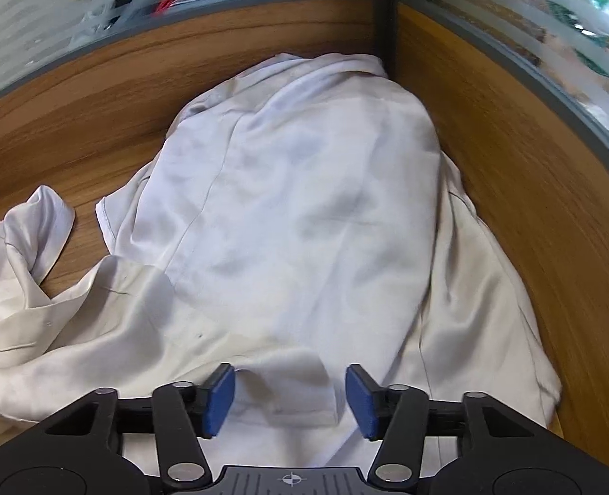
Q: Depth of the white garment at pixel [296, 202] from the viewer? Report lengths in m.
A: 0.221m
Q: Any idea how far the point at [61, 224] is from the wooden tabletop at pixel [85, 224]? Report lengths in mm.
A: 27mm
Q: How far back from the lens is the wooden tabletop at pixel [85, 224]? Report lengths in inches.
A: 11.4in
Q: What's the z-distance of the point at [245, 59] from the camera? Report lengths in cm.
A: 30.4cm
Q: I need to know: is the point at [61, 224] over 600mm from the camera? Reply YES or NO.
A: NO
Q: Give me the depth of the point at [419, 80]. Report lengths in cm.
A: 26.8cm
